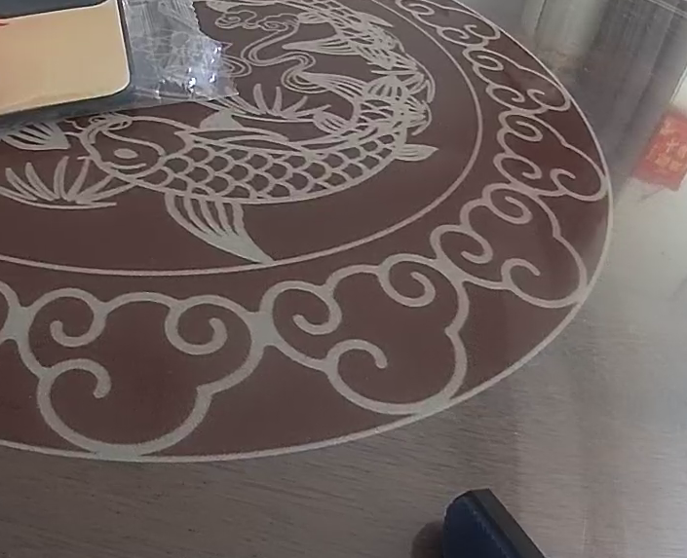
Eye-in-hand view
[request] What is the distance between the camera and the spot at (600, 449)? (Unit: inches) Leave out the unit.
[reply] 5.6
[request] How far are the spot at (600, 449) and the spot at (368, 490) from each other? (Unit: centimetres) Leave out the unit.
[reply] 6.5
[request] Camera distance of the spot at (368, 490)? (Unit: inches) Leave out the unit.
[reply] 4.8
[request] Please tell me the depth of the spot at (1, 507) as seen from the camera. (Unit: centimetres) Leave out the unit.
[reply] 10.0
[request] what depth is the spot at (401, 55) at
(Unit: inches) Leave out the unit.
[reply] 9.8
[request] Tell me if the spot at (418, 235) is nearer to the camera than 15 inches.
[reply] yep
